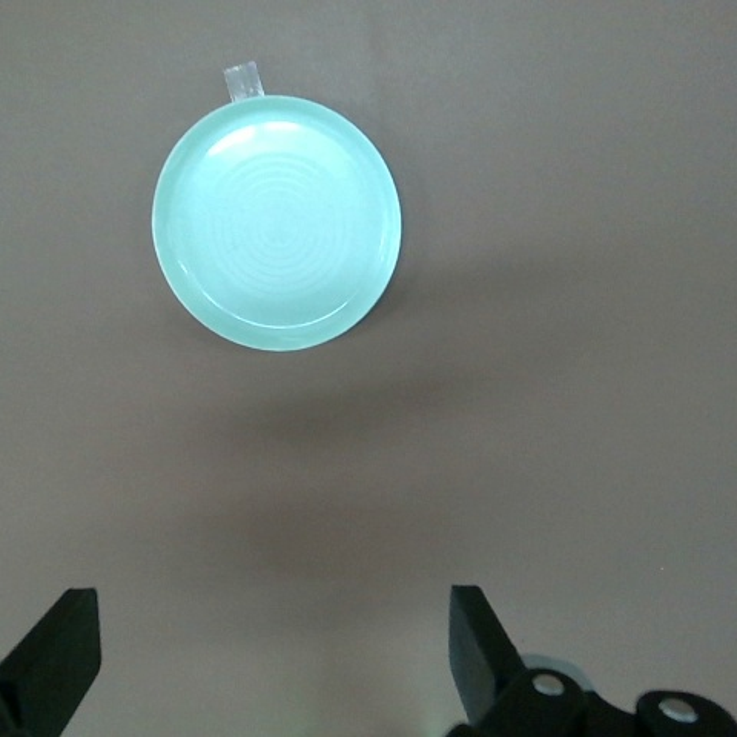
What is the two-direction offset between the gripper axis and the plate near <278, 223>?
Left 1.5 centimeters / up 15.1 centimeters.
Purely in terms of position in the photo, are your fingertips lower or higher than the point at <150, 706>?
Higher.
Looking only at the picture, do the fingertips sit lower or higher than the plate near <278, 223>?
Lower.
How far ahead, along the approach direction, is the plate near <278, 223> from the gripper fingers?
29.8 centimeters.
